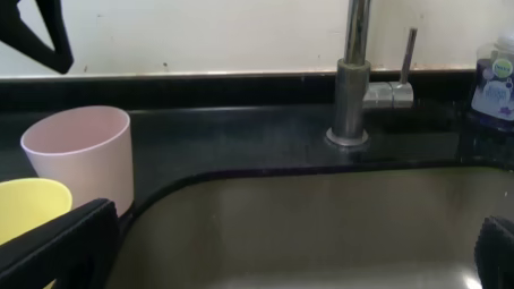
Between the faucet and the soap bottle, the object the gripper's fingertips would have to travel farther to reach is the soap bottle.
If the robot picked up the cup, it would carry it to the soap bottle by moving it to the right in the frame.
Considering only the image's vertical axis, the way the cup lies from the soap bottle is down.
